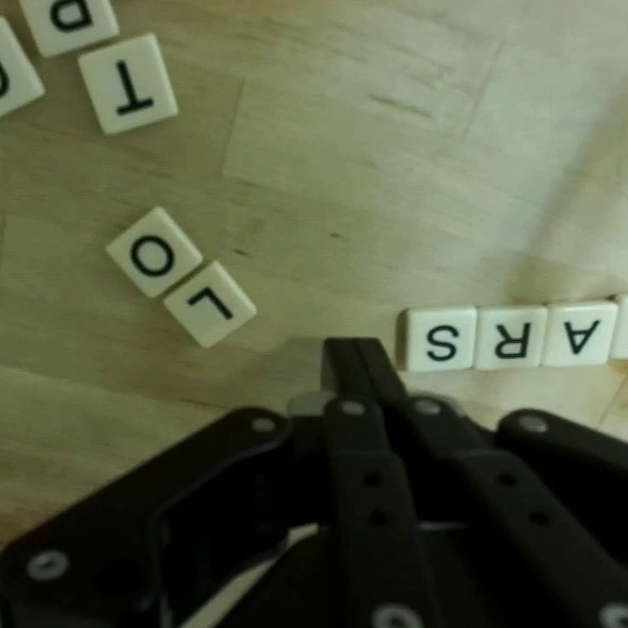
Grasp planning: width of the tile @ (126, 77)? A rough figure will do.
2 cm
